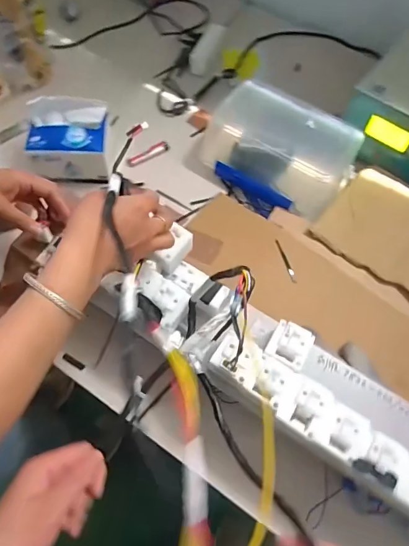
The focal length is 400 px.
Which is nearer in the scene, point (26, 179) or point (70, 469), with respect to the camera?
point (70, 469)

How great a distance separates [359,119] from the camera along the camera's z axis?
0.679 m

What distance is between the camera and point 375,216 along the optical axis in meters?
0.660

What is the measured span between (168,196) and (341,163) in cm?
30.3

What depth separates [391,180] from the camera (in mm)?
675

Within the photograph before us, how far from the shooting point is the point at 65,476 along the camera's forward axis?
0.326m

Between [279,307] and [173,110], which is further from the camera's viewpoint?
[173,110]

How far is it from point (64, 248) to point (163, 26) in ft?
2.549

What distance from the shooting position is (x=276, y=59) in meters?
0.881

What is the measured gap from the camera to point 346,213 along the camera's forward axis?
667mm

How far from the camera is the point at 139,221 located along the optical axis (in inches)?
15.66

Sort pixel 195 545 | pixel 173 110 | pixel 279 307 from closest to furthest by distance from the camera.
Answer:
1. pixel 195 545
2. pixel 279 307
3. pixel 173 110

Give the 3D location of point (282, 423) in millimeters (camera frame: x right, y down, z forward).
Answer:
(84, 161, 429)

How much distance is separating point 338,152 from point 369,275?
0.219 m

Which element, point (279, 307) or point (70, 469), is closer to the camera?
point (70, 469)

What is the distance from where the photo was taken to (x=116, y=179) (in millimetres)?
415

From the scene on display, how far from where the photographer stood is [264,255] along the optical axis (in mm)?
628

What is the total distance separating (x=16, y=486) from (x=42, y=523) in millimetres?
37

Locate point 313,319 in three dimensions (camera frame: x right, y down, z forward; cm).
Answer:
(16.2, 6.8, 59.2)

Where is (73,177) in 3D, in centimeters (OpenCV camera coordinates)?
(-21.9, -15.9, 66.7)

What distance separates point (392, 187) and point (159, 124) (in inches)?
17.02

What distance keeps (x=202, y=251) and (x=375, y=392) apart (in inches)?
12.28

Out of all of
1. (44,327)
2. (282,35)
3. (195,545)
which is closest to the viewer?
(195,545)
